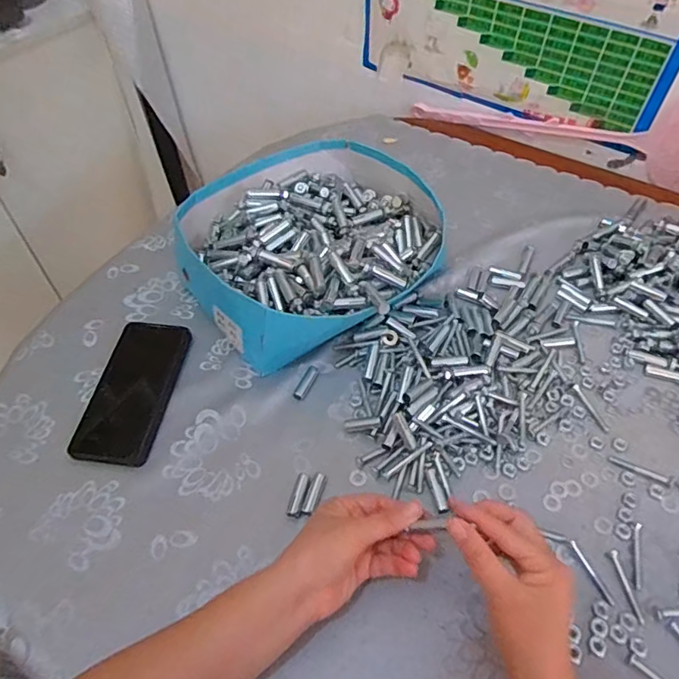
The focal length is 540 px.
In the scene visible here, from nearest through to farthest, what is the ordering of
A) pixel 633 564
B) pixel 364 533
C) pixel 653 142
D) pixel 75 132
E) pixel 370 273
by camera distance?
pixel 364 533 → pixel 633 564 → pixel 370 273 → pixel 653 142 → pixel 75 132

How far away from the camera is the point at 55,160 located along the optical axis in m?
1.16

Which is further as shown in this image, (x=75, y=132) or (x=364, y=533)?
(x=75, y=132)

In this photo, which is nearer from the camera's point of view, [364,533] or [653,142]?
[364,533]

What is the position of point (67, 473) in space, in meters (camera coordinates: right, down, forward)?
(-0.258, 0.126, 0.509)

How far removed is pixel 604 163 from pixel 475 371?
480 millimetres

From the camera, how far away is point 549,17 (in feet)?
2.38

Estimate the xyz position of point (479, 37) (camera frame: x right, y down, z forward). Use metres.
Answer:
(0.207, -0.446, 0.795)

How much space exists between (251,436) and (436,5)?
0.68 meters

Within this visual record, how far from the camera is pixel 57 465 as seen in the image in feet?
1.69

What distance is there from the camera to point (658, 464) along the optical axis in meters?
0.51

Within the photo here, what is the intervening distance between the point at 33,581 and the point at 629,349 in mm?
622

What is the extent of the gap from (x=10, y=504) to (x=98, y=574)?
113 mm

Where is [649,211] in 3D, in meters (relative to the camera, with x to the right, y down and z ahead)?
(0.425, -0.175, 0.737)

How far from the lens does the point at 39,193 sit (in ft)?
3.80

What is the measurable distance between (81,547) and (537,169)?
763 mm

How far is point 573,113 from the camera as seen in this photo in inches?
31.28

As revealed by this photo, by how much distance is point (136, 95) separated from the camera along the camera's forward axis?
120.9 cm

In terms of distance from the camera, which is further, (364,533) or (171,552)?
(171,552)

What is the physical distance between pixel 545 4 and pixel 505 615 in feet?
2.44

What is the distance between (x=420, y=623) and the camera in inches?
16.83

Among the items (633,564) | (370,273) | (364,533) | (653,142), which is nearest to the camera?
(364,533)

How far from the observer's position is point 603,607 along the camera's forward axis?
433 millimetres
